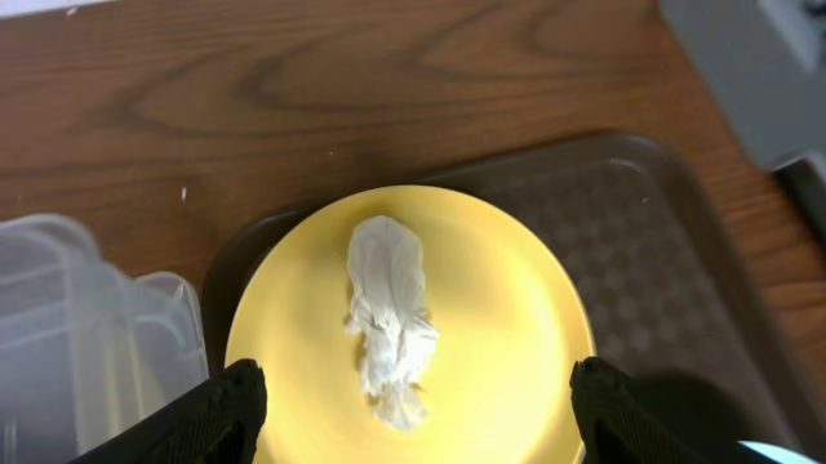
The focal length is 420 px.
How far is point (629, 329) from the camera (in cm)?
23.9
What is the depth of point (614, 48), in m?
0.305
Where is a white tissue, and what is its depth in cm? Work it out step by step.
Position in the image: (389, 309)
Endpoints: (371, 217), (411, 428)
Apparent size = √((411 - 371)² + (428 - 217)²) = 215 px
True size ≈ 11.4 cm
Depth = focal length · true size / apparent size = 420 · 11.4 / 215 = 22.3 cm
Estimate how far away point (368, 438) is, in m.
0.214
